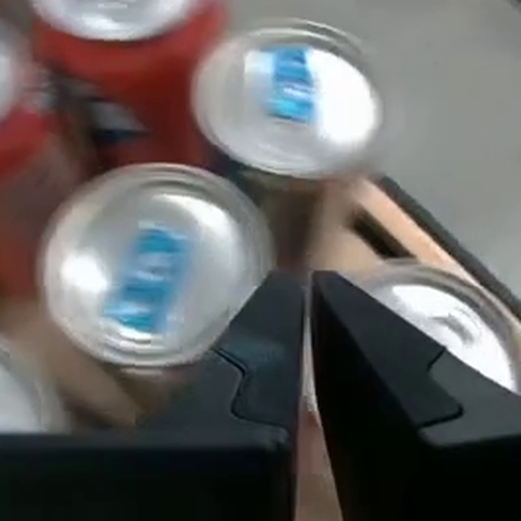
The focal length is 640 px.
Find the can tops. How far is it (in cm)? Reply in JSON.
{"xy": [155, 257], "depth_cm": 15.4}
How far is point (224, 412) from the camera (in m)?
0.061
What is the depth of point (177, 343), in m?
0.144
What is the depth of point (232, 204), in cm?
16.0
